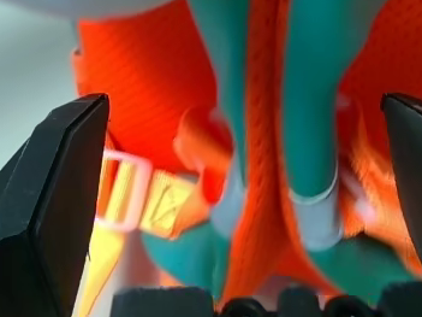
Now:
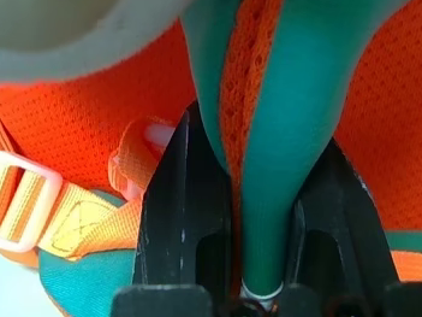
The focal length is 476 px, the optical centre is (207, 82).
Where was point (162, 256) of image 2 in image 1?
moved
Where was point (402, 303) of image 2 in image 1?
on the gripper
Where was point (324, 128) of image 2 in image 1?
moved
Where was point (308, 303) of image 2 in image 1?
on the gripper
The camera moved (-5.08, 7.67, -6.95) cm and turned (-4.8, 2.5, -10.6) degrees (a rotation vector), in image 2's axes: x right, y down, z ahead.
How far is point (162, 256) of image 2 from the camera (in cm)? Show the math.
In image 1: it moved, so can't triangulate
Estimated depth ≈ 7.8 cm
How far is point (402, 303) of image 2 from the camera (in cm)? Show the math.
In image 1: it moves with the camera, so can't triangulate
Estimated depth ≈ 6.5 cm
